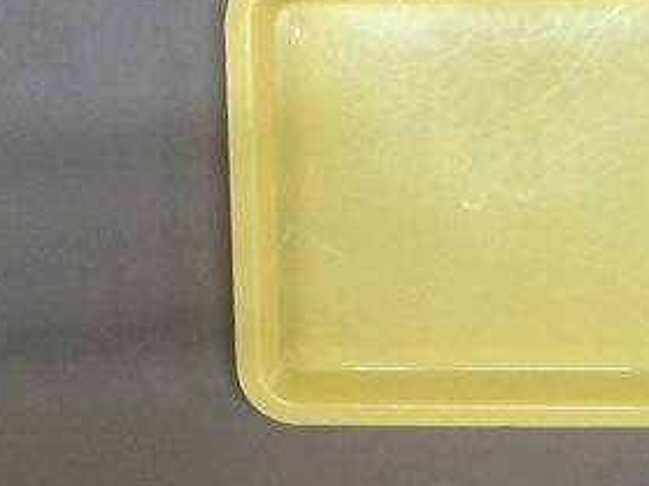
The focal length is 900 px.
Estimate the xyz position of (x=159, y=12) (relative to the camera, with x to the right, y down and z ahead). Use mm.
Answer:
(-91, -125, 500)

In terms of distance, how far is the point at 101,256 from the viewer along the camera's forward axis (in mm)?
532

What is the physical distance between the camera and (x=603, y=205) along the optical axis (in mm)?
526

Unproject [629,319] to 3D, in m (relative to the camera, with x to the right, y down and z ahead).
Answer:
(0.179, 0.046, 0.543)

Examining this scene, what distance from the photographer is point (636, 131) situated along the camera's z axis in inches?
20.33

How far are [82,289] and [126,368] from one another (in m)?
0.057

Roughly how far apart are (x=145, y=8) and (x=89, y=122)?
0.071 metres

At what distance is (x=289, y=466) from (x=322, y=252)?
0.141m

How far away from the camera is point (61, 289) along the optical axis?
53.6 centimetres

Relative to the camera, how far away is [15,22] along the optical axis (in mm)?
500

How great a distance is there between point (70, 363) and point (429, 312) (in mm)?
222

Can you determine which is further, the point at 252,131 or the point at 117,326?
the point at 117,326

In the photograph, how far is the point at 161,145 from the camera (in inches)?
20.32

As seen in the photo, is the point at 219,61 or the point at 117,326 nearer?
the point at 219,61

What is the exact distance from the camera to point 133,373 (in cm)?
54.9

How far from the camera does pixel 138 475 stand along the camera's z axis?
0.565 meters

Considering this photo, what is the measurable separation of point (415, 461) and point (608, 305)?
150 mm

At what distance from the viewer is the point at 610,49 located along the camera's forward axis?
506 mm

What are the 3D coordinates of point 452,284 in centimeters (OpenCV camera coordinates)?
(7.4, 2.6, 53.7)

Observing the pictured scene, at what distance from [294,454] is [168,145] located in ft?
0.680
